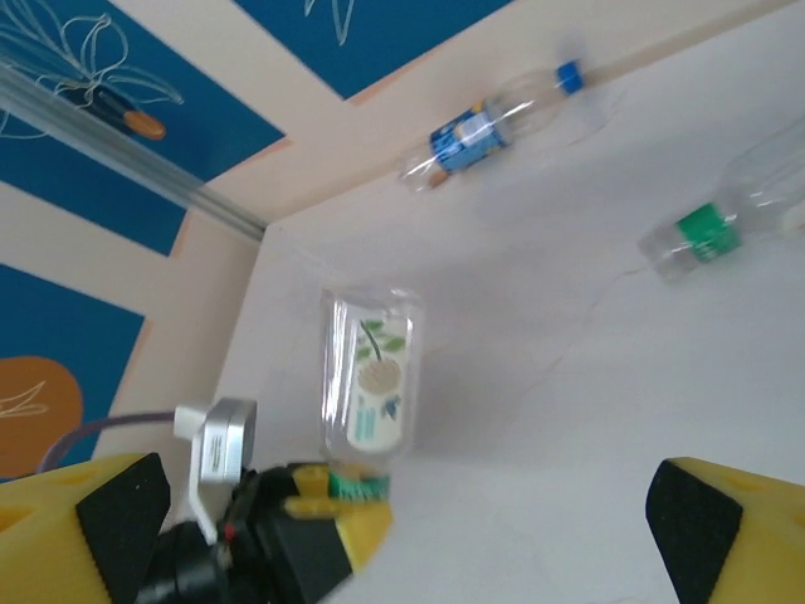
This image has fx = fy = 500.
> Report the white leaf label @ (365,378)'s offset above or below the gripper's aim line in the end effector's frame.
down by 0.088 m
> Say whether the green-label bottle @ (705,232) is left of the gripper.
no
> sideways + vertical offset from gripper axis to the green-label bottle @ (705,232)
right by 0.208 m; down by 0.038 m
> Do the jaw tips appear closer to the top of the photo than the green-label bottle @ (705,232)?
no
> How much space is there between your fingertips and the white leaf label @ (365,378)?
about 0.180 m
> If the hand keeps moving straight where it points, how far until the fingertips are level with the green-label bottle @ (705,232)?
about 0.260 m
